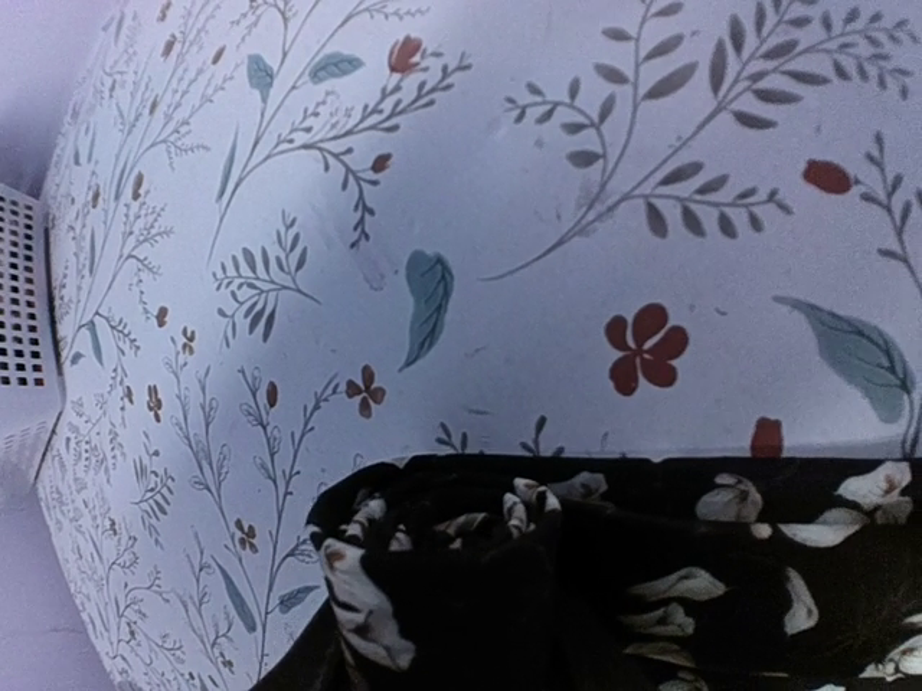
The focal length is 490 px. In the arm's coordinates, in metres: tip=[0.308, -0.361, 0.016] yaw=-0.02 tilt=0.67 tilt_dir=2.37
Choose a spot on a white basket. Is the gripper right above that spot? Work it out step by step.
White basket: at (30, 375)
Going straight down, the gripper lands at: (487, 562)
Offset right in the picture ≈ -0.331 m
Offset up in the picture ≈ 0.025 m
Picture right, in the arm's axes = (cos(yaw), sin(yaw)) = (cos(-0.02), sin(-0.02)) = (1.000, -0.020)
Picture up, in the arm's axes = (-sin(yaw), cos(yaw)) = (0.020, 1.000)
Move = offset right × picture right + offset up × picture up = -0.331 × (1.000, -0.020) + 0.025 × (0.020, 1.000) = (-0.331, 0.032) m
Goal = tip + move = (0.308, -0.361) + (-0.331, 0.032) = (-0.023, -0.329) m
Distance to move = √((-0.331)² + 0.032²) = 0.333 m
Lined up (within 0.02 m)? 0.333 ≥ 0.02, so no
